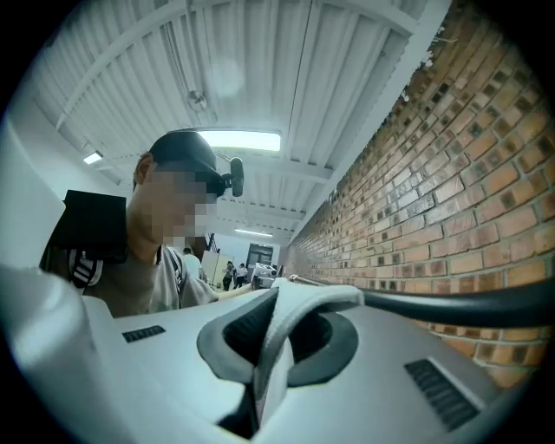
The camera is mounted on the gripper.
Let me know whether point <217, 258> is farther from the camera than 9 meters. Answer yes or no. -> No.
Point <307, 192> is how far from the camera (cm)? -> Approximately 222.9 centimeters.
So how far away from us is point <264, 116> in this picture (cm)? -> Approximately 109.7 centimeters.
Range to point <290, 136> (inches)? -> Approximately 50.8 inches.
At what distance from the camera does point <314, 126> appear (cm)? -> Approximately 112.7 centimeters.
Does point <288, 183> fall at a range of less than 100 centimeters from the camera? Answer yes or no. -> No.
